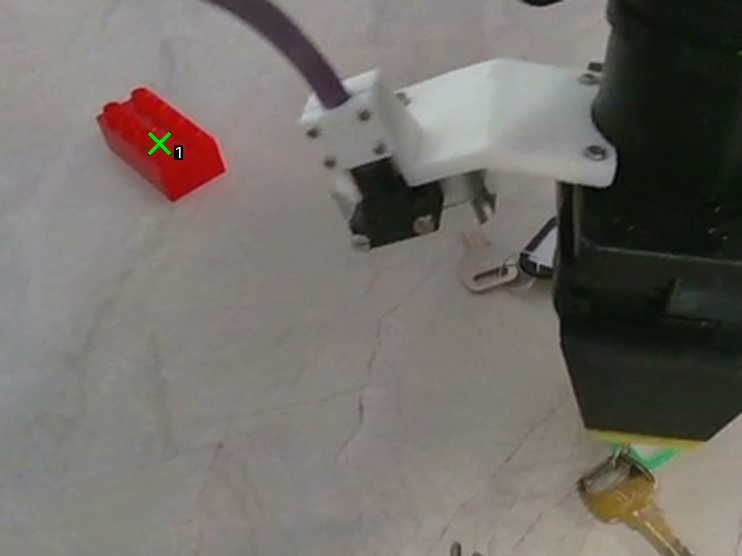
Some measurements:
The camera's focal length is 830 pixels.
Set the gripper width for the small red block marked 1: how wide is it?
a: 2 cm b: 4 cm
b
